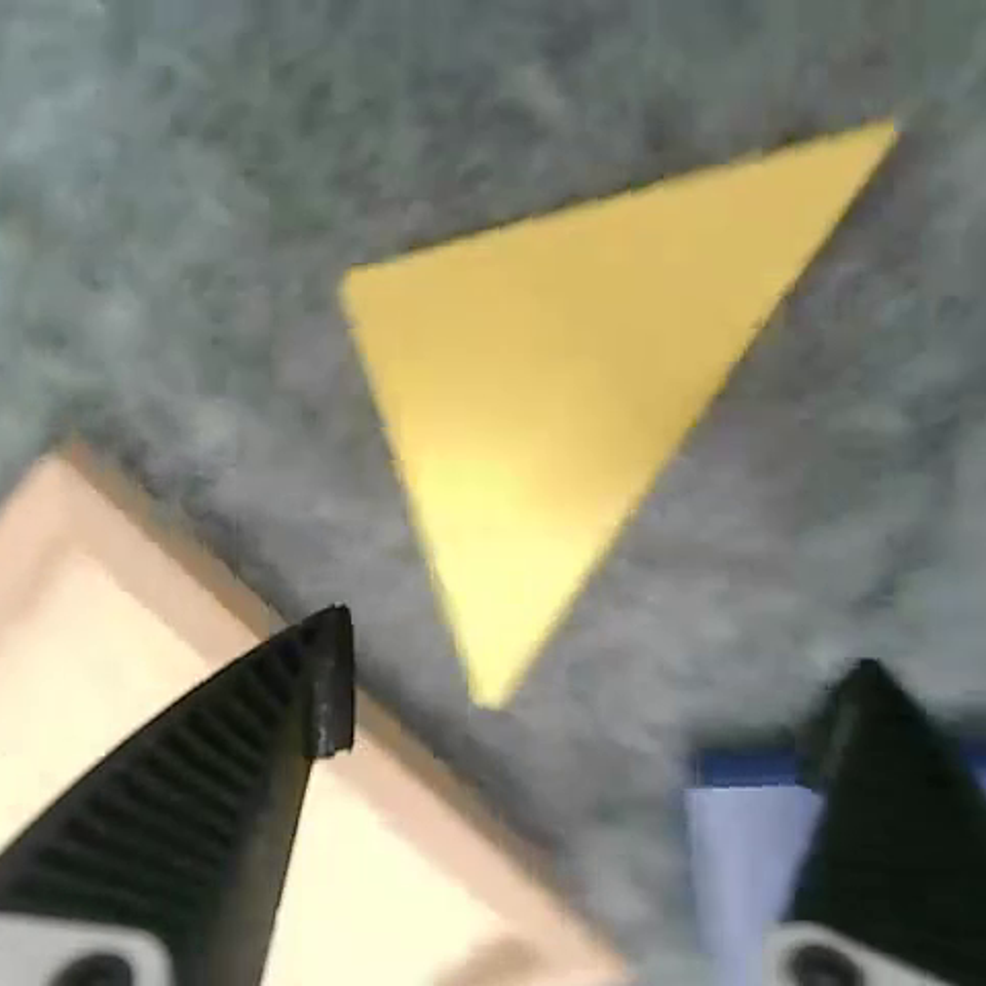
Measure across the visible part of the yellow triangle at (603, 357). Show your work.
Real span ≈ 3.9 cm
Edge pixels: (443, 246), (695, 420)
Span in pixels = √((695 - 443)² + (420 - 246)²) = 306 px
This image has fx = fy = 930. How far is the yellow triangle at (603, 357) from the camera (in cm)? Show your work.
Depth = focal length · real span / span in pixels = 930 · 3.9 / 306 = 11.9 cm
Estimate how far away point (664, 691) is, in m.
0.145
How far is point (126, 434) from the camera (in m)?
0.145
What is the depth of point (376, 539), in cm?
14.5
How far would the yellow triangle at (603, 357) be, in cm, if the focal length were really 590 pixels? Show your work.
Depth = focal length · real span / span in pixels = 590 · 3.9 / 306 = 7.5 cm
